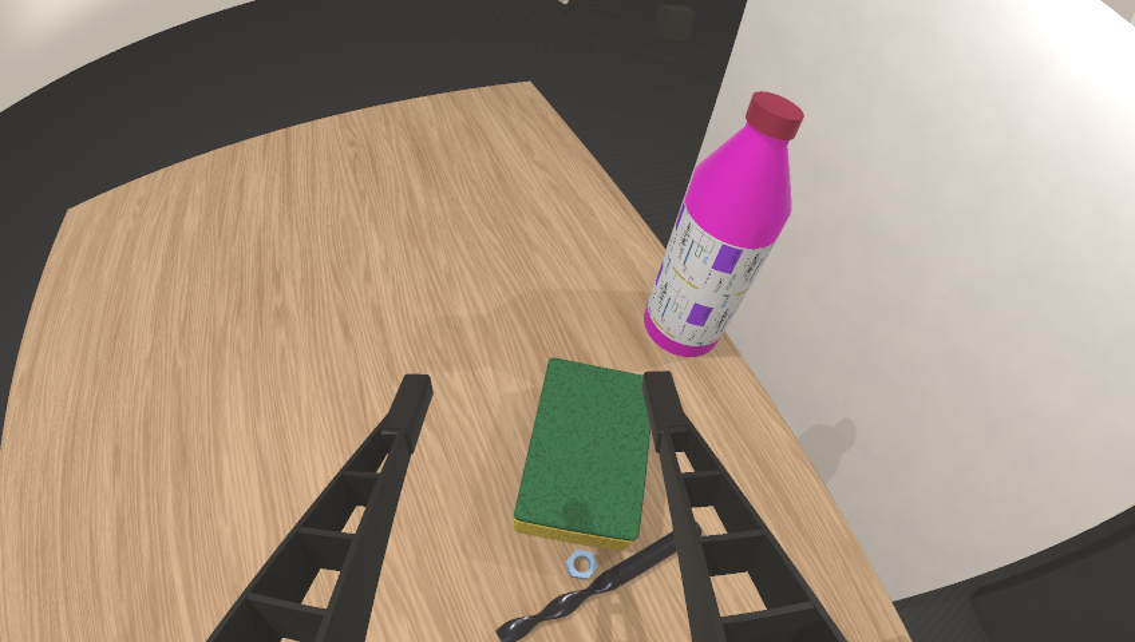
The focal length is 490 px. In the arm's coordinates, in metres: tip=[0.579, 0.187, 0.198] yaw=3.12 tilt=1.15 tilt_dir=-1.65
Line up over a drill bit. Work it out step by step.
Drill bit: at (594, 587)
Spot straight below the gripper: (524, 489)
Error right in the picture ≈ 0.040 m
Error up in the picture ≈ -0.052 m
Picture right, in the arm's axes = (cos(yaw), sin(yaw)) = (cos(3.12), sin(3.12)) = (-1.000, 0.022)
Picture up, in the arm's axes = (-sin(yaw), cos(yaw)) = (-0.022, -1.000)
Move = error right × picture right + error up × picture up = 0.040 × (-1.000, 0.022) + (-0.052) × (-0.022, -1.000) = (-0.039, 0.053) m
Goal = tip + move = (0.579, 0.187) + (-0.039, 0.053) = (0.540, 0.240) m
Distance to move = √((-0.039)² + 0.053²) = 0.066 m
Already lined up (within 0.02 m)? 0.066 ≥ 0.02, so no
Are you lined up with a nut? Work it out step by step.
Nut: at (588, 558)
Spot straight below the gripper: (524, 489)
Error right in the picture ≈ 0.038 m
Error up in the picture ≈ -0.033 m
Picture right, in the arm's axes = (cos(yaw), sin(yaw)) = (cos(3.12), sin(3.12)) = (-1.000, 0.022)
Picture up, in the arm's axes = (-sin(yaw), cos(yaw)) = (-0.022, -1.000)
Move = error right × picture right + error up × picture up = 0.038 × (-1.000, 0.022) + (-0.033) × (-0.022, -1.000) = (-0.037, 0.034) m
Goal = tip + move = (0.579, 0.187) + (-0.037, 0.034) = (0.542, 0.221) m
Distance to move = √((-0.037)² + 0.034²) = 0.050 m
Lined up (within 0.02 m)? 0.050 ≥ 0.02, so no
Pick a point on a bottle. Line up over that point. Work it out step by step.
Bottle: at (724, 230)
Spot straight below the gripper: (524, 489)
Error right in the picture ≈ 0.105 m
Error up in the picture ≈ 0.118 m
Picture right, in the arm's axes = (cos(yaw), sin(yaw)) = (cos(3.12), sin(3.12)) = (-1.000, 0.022)
Picture up, in the arm's axes = (-sin(yaw), cos(yaw)) = (-0.022, -1.000)
Move = error right × picture right + error up × picture up = 0.105 × (-1.000, 0.022) + 0.118 × (-0.022, -1.000) = (-0.108, -0.116) m
Goal = tip + move = (0.579, 0.187) + (-0.108, -0.116) = (0.471, 0.071) m
Distance to move = √((-0.108)² + (-0.116)²) = 0.158 m
Already lined up (within 0.02 m)? 0.158 ≥ 0.02, so no
